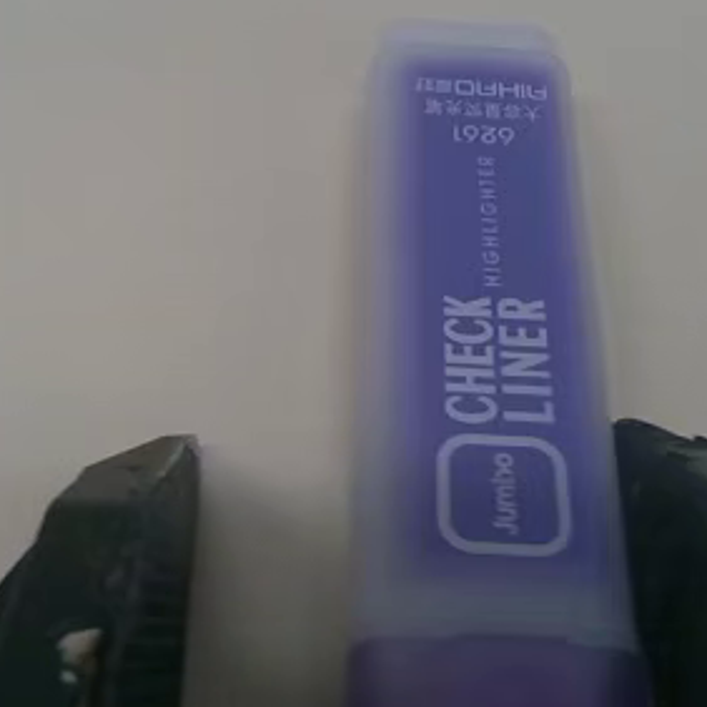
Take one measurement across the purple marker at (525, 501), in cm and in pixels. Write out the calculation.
Physical size ~ 2.2 cm
Opposite edges: (364, 501), (615, 501)
Apparent size = 615 - 364 = 251 px
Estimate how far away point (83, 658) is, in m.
0.065
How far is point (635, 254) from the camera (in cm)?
12.7
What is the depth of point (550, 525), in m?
0.084
